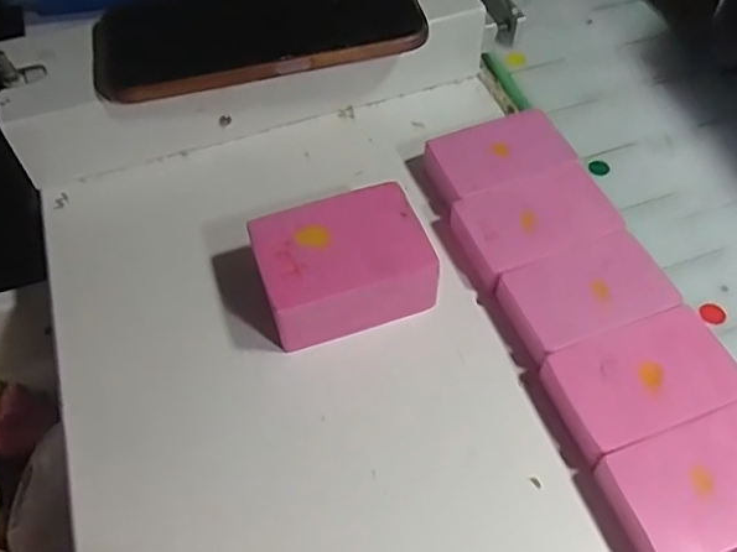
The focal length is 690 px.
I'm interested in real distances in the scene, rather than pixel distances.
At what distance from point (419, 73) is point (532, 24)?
3.45 inches

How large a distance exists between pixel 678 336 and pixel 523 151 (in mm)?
118

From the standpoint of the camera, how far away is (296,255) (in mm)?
287

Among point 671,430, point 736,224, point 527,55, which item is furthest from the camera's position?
point 527,55

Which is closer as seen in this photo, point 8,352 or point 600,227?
point 600,227

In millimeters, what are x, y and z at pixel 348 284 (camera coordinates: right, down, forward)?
(-8, 3, 278)

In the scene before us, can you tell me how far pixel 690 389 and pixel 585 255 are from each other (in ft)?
0.24

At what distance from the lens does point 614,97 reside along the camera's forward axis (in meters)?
0.38

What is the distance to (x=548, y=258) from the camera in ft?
1.00

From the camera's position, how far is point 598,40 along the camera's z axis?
0.41 metres

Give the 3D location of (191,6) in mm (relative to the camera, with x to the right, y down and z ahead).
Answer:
(-97, -148, 377)

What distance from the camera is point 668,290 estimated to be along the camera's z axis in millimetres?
297

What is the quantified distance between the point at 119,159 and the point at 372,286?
0.17 metres

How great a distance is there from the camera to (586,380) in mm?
272

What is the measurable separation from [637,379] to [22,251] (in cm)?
46.6

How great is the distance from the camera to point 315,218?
299mm

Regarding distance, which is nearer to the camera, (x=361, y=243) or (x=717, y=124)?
(x=361, y=243)

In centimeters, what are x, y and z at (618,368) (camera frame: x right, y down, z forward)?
(10.1, 3.7, 27.5)

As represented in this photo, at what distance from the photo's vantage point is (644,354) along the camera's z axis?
277 mm

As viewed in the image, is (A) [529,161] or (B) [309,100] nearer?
(A) [529,161]

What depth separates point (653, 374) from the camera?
0.894 feet

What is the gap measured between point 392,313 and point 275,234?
2.40 inches

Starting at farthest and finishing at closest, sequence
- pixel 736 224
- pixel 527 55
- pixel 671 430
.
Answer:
pixel 527 55
pixel 736 224
pixel 671 430
